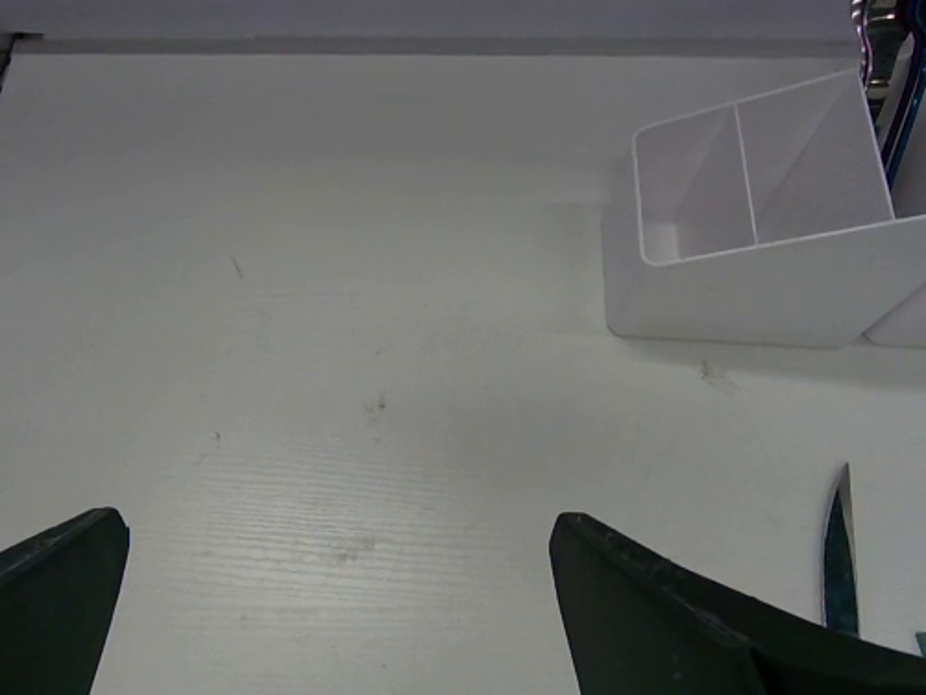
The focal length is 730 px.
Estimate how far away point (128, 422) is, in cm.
42.0
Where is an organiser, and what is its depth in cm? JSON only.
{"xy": [784, 261], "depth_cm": 34.5}
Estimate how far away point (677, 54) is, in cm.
51.9
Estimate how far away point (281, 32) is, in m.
0.55
